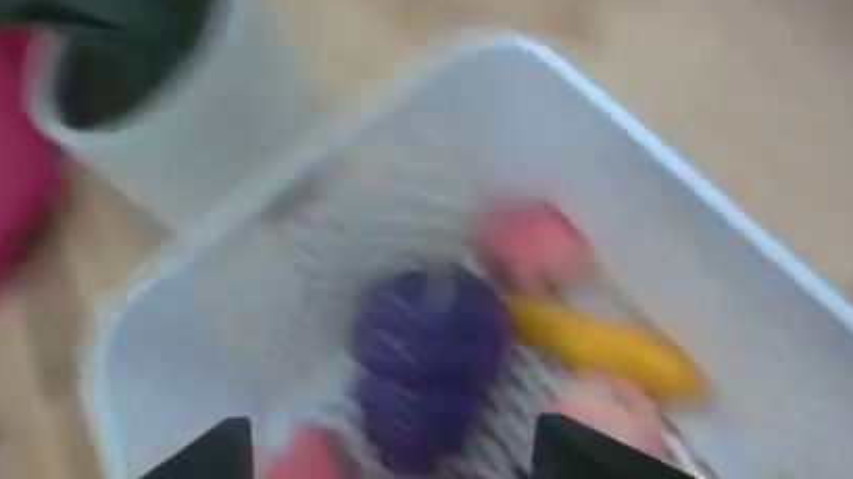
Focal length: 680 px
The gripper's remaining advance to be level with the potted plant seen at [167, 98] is 155 millimetres.
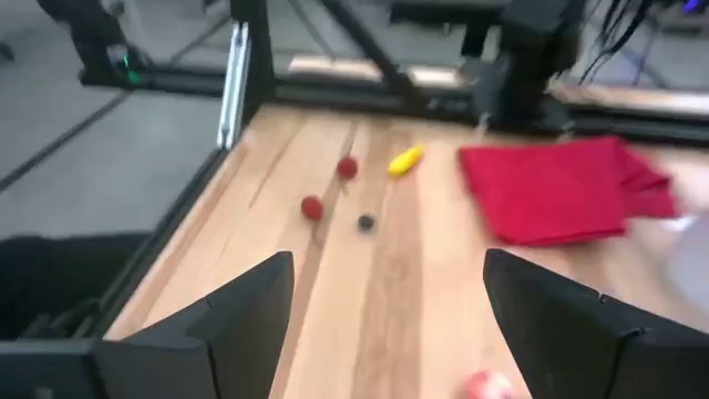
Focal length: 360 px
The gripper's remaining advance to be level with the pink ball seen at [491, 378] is 79 millimetres.
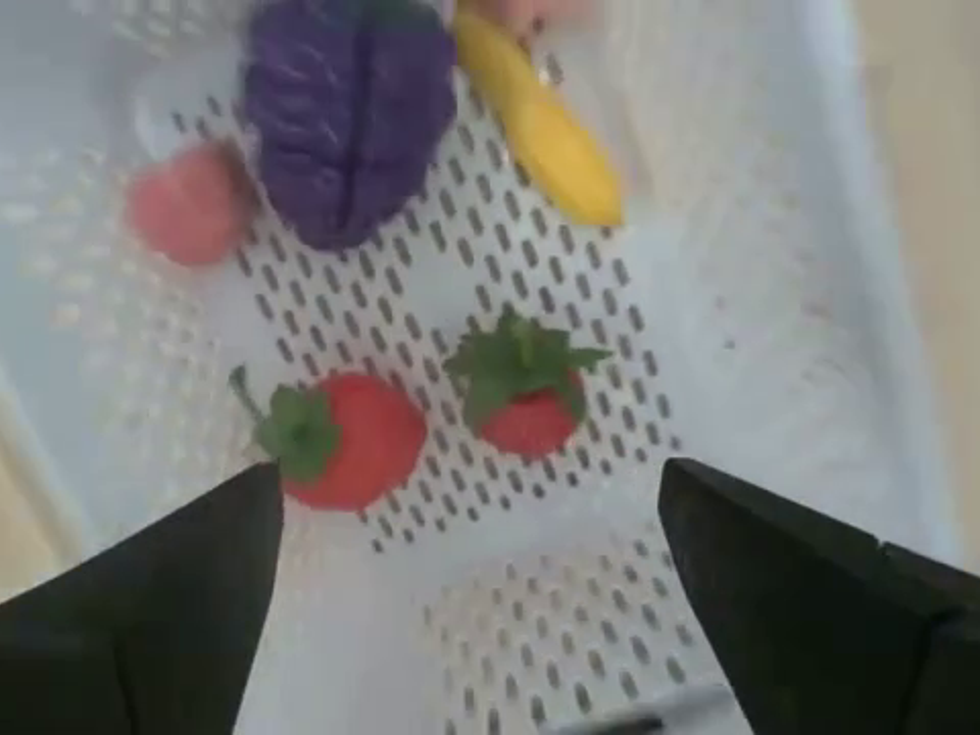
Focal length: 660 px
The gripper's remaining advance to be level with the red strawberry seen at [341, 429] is 76 millimetres.
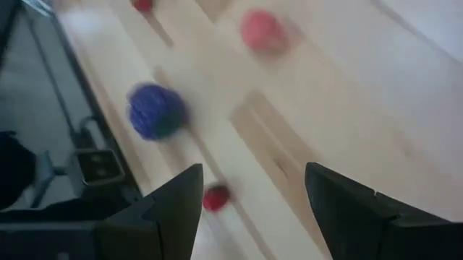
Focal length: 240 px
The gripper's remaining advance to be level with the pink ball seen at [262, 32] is 85 millimetres.
